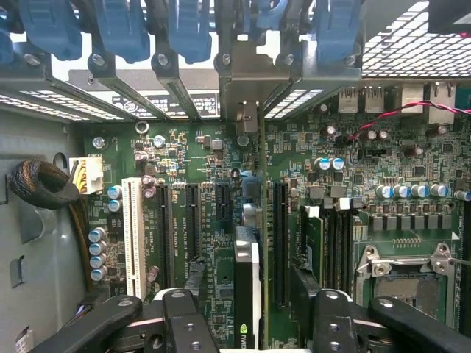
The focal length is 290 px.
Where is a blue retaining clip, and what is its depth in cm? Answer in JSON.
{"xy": [188, 30], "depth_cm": 8.0}
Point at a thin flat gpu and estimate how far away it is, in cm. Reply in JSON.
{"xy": [246, 290], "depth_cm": 13.8}
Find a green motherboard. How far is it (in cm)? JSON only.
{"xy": [383, 169], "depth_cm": 20.9}
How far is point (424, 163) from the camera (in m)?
0.210
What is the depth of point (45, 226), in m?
0.158
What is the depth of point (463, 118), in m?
0.209
